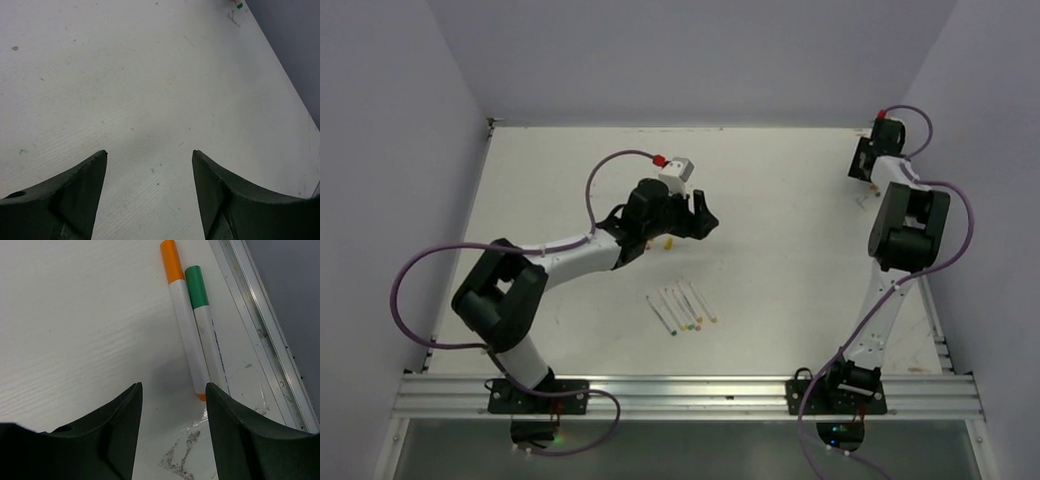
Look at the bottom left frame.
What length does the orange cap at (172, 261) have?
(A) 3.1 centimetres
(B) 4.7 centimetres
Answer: (A) 3.1 centimetres
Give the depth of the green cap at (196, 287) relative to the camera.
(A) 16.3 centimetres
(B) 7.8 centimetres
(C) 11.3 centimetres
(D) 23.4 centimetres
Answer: (A) 16.3 centimetres
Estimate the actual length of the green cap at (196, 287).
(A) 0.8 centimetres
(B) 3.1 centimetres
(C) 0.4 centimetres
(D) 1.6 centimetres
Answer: (B) 3.1 centimetres
